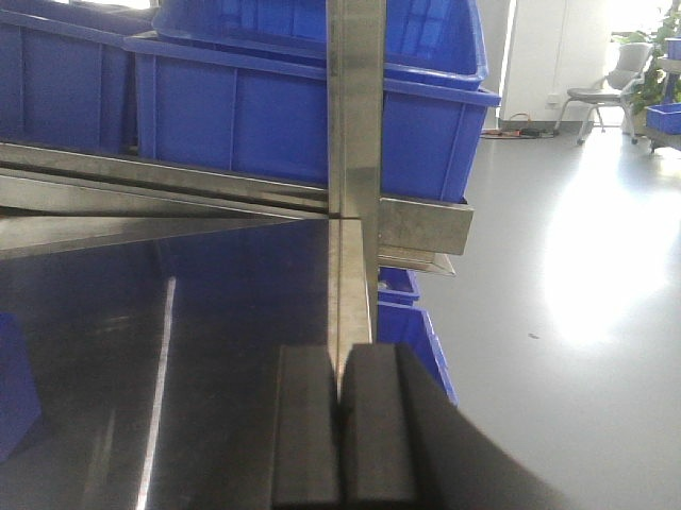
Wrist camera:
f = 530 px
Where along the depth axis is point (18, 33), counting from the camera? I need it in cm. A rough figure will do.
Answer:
68 cm
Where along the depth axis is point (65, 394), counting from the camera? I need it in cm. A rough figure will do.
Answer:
34 cm
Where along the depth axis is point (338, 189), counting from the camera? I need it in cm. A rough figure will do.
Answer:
65 cm
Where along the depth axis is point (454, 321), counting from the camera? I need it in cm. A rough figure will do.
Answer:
192 cm
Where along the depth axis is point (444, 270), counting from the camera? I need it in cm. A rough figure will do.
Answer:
73 cm
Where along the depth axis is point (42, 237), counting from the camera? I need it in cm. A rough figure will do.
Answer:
59 cm
